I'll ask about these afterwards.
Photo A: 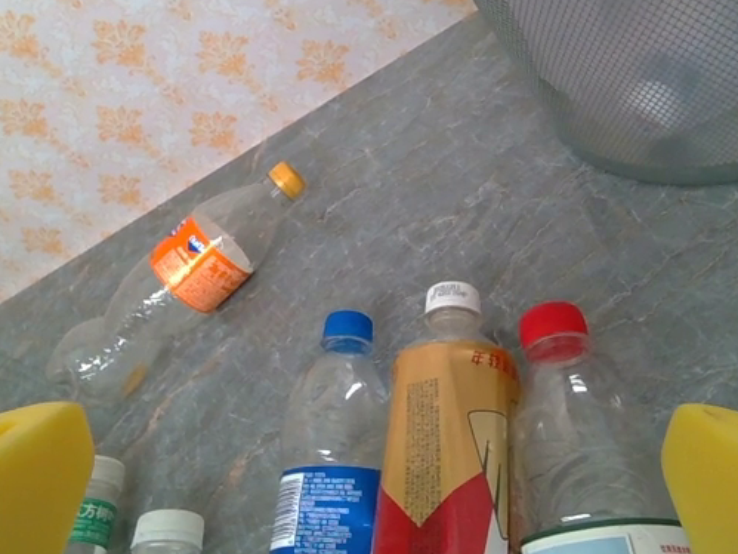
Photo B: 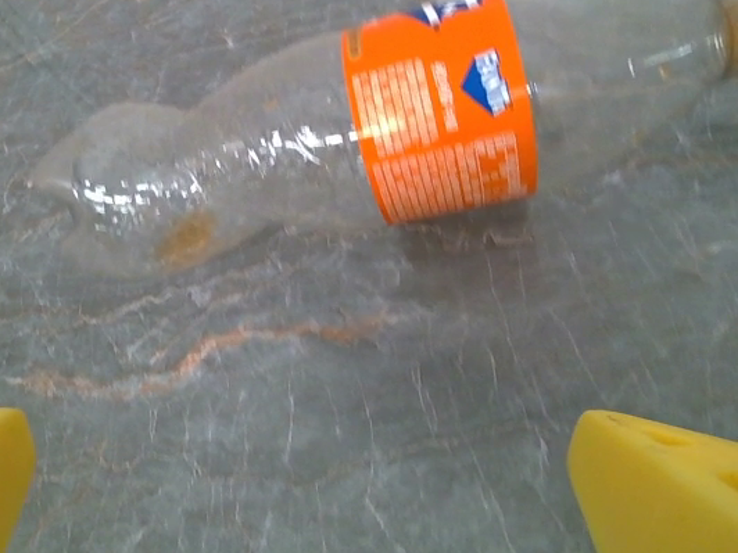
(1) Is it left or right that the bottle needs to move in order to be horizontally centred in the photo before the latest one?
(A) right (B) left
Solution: (A)
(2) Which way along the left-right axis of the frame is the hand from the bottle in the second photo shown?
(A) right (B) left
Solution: (B)
